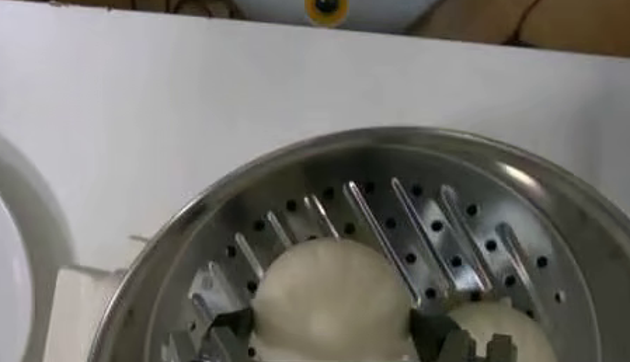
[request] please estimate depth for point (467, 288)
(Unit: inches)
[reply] roughly 10.9 inches
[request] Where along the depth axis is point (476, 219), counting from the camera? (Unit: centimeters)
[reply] roughly 27.7 centimeters
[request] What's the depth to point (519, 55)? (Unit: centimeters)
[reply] roughly 42.0 centimeters
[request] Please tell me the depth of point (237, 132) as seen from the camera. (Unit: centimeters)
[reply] roughly 41.7 centimeters
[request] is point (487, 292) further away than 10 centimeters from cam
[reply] yes
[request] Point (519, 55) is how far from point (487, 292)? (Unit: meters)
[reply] roughly 0.243 meters
